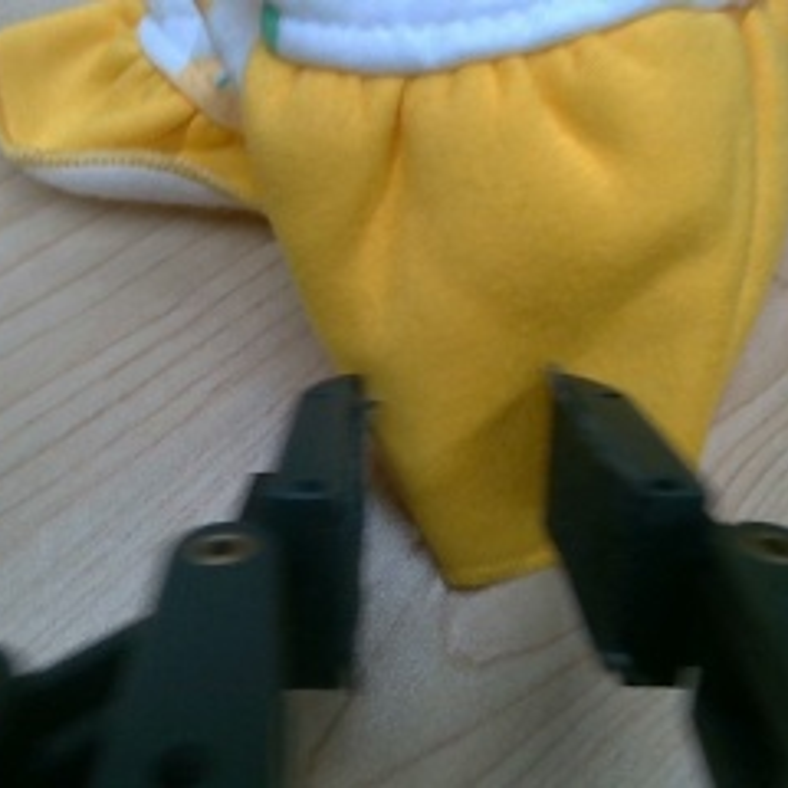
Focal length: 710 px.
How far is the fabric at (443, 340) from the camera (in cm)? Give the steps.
True size ≈ 7.0 cm
Edge pixels: (443, 60), (443, 576)
Size in the image = 576 - 60 = 516 px
Distance from the camera = focal length · true size / size in the image = 710 · 7.0 / 516 = 9.6 cm
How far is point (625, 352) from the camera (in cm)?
9.6
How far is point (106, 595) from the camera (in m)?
0.10
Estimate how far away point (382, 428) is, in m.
0.09
